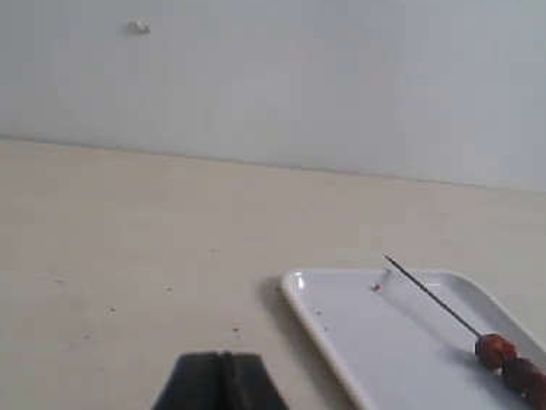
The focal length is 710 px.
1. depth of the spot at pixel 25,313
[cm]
About 45.1 centimeters.
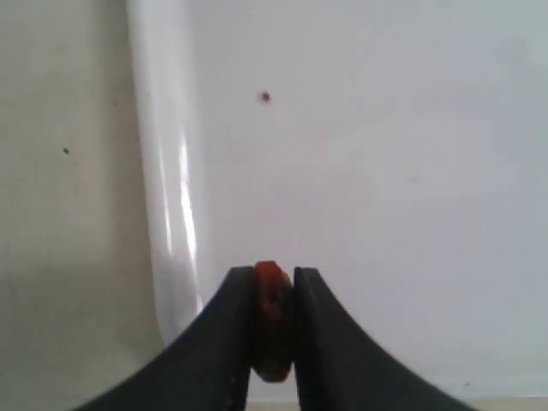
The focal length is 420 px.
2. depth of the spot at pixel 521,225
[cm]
About 13.9 centimeters.
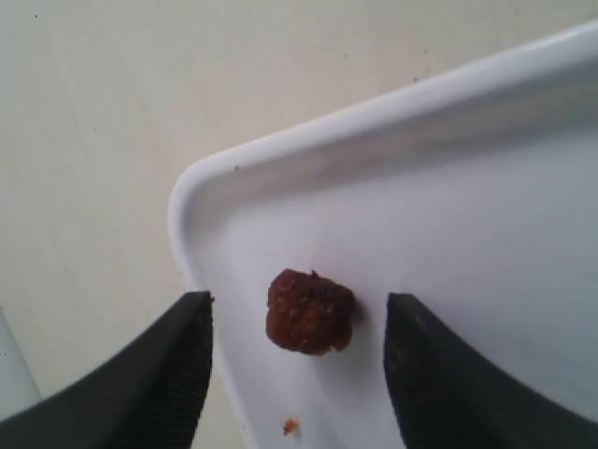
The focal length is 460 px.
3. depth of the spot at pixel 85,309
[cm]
About 23.0 centimeters.
